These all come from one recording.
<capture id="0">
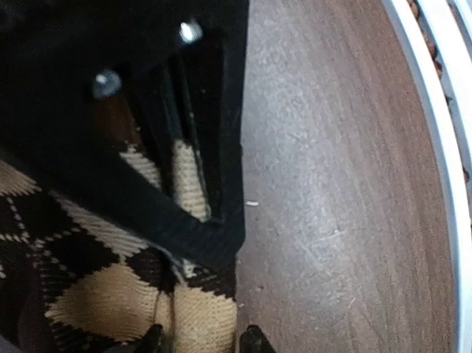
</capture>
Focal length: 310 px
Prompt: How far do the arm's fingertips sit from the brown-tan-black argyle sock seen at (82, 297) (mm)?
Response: 42

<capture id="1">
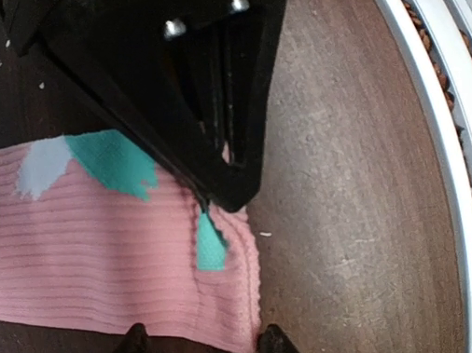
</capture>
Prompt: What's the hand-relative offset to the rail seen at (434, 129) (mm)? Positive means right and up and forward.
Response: +102, +59, +49

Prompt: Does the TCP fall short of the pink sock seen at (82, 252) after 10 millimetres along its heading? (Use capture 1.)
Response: Yes

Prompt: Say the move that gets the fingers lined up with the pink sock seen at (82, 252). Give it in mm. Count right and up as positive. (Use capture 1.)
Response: -45, +16

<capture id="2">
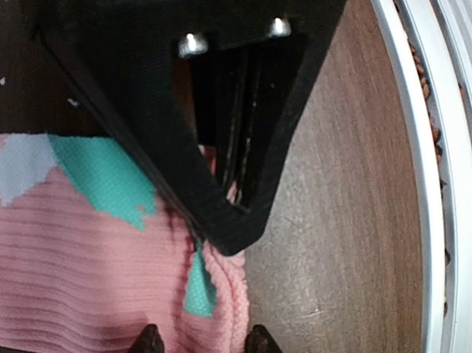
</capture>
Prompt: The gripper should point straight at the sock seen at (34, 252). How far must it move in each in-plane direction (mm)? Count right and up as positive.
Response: -61, +21

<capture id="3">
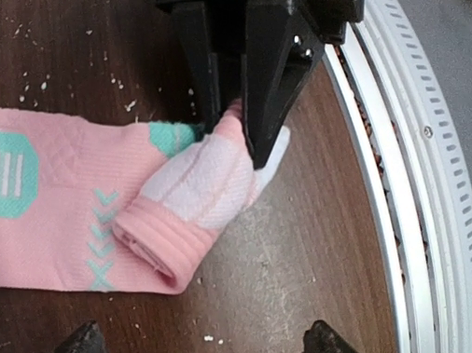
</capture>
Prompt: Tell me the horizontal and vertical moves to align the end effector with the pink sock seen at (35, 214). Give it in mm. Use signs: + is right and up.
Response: -87, +9

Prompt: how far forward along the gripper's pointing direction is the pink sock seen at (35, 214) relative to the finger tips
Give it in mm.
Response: 61

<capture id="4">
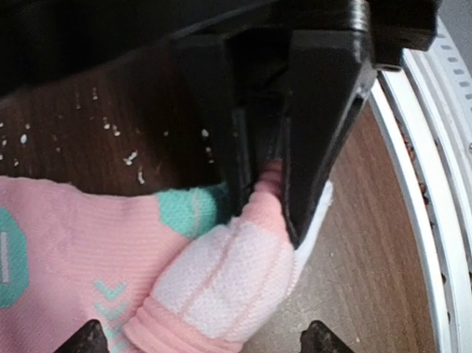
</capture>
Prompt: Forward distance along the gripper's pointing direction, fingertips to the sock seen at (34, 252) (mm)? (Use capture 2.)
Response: 16

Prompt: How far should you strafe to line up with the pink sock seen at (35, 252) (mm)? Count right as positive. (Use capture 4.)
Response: -73

